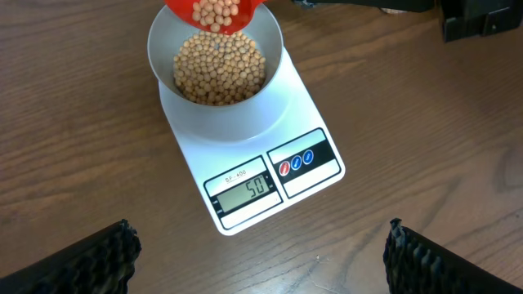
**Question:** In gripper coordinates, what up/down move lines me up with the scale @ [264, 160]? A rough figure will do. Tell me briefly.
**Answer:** Move the gripper 0.06 meters down.

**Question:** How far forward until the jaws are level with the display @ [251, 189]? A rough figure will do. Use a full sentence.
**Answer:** The remaining forward travel before the fingers are even with the display @ [251, 189] is 0.16 meters.

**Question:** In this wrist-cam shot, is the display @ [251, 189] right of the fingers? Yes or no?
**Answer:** no

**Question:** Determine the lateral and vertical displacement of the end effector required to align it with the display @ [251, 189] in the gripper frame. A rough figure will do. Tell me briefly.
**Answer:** Move 0.01 meters to the left and 0.09 meters down.

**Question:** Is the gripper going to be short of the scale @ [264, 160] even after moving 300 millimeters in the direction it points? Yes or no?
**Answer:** no

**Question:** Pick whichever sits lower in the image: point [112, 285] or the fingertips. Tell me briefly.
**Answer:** In the image, point [112, 285] appears lower than the fingertips.

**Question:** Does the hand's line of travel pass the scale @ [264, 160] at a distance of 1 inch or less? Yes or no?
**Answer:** no

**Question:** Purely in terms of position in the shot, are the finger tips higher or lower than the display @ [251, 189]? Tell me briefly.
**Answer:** The finger tips are lower in the shot.

